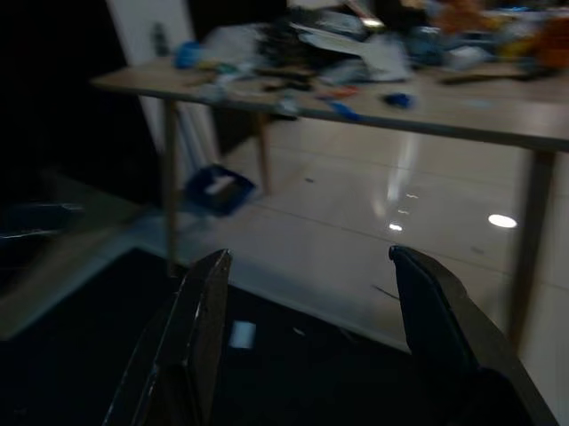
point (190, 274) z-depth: 3.6in.
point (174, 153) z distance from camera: 38.3in.
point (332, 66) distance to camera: 28.4in.
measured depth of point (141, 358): 2.7in.
